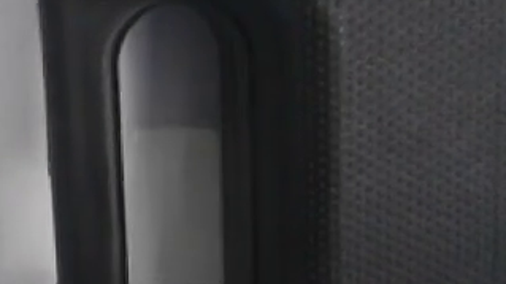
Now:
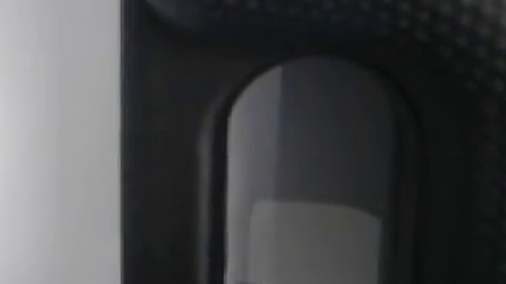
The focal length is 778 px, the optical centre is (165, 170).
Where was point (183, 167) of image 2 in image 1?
moved
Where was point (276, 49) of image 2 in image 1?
moved
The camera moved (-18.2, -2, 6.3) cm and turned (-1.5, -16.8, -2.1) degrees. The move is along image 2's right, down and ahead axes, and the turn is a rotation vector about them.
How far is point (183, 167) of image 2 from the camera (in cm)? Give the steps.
Same point in image 1: it moved, so can't triangulate
Depth ≈ 10.7 cm
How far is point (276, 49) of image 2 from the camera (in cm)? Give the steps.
Same point in image 1: it moved, so can't triangulate
Depth ≈ 9.7 cm
